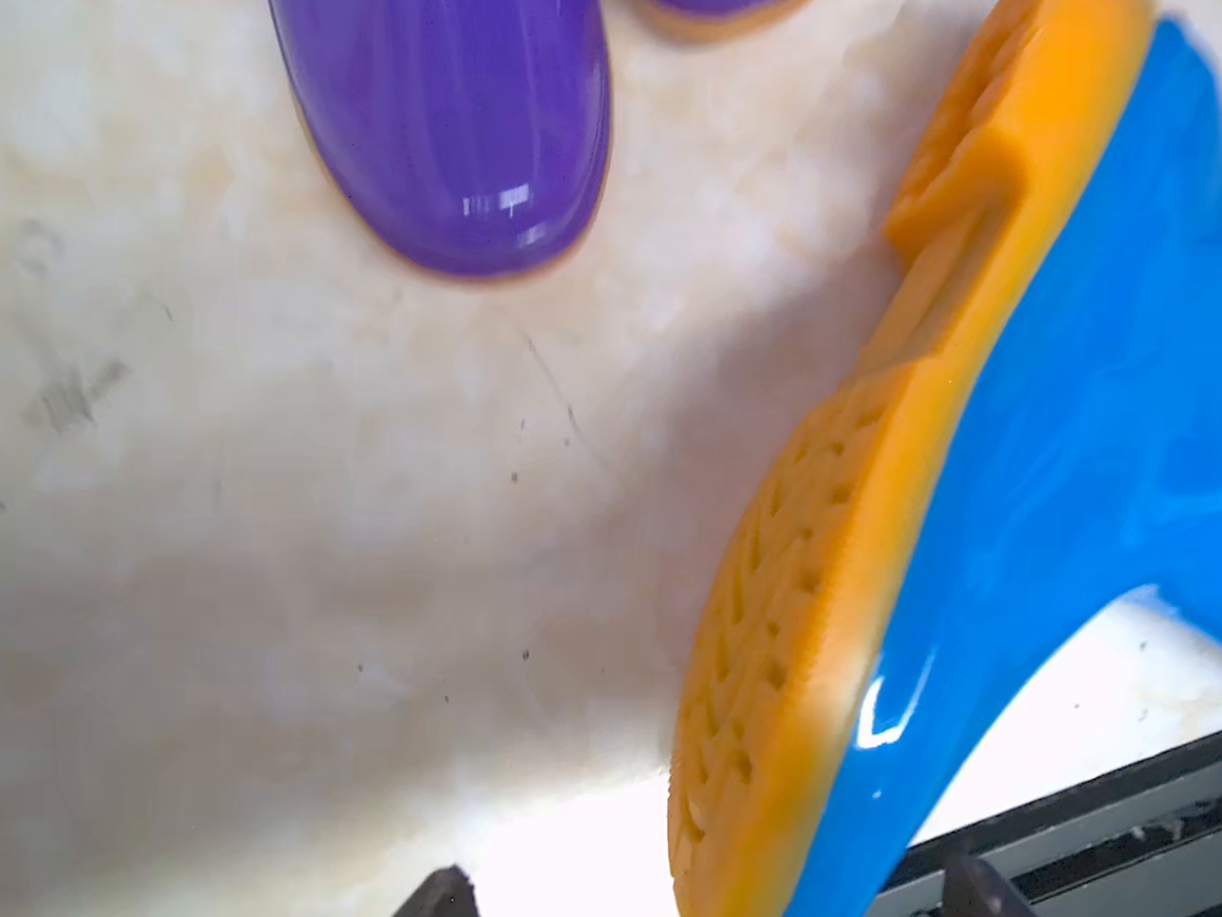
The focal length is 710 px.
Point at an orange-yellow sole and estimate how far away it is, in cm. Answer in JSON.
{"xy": [1003, 163], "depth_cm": 14.4}
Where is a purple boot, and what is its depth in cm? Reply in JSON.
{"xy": [434, 10], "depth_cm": 15.3}
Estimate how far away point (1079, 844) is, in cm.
21.0
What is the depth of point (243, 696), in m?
0.19
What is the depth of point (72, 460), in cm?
19.0
